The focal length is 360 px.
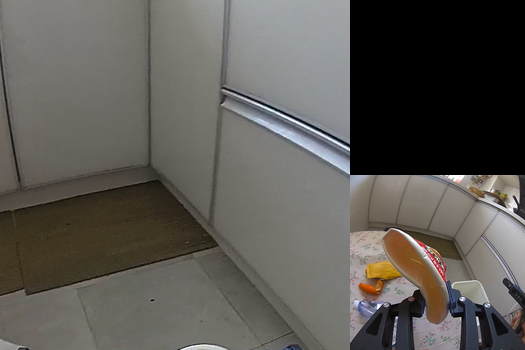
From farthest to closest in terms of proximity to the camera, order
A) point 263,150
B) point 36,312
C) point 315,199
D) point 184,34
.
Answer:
point 184,34 > point 36,312 > point 263,150 > point 315,199

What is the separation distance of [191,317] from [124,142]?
0.577 m

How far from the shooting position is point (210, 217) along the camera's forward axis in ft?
2.705

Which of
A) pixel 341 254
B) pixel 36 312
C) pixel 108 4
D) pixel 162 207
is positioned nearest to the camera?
pixel 341 254

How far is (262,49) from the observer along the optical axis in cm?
56.4

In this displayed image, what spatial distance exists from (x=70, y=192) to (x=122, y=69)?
1.323ft

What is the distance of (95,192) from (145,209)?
0.617 ft

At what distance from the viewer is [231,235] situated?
751 mm

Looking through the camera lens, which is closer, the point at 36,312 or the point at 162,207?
the point at 36,312

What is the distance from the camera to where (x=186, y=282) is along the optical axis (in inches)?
30.76

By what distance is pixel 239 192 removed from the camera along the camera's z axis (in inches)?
27.55

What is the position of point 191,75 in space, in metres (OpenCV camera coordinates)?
(0.038, -0.226, 0.804)

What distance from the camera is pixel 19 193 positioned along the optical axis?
3.316 ft

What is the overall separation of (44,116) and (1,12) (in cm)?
31.8

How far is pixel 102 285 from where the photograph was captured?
76.3cm

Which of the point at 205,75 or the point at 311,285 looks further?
the point at 205,75

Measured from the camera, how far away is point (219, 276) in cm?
79.9

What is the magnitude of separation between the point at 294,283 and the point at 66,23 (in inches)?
31.83

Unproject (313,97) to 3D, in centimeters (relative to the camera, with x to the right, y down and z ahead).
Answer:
(19.2, -11.7, 48.1)

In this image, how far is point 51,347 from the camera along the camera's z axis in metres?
0.599

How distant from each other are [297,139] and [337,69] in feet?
0.431

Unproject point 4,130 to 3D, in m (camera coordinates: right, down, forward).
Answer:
(-0.453, -0.139, 0.903)

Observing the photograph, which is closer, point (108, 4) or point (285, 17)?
point (285, 17)
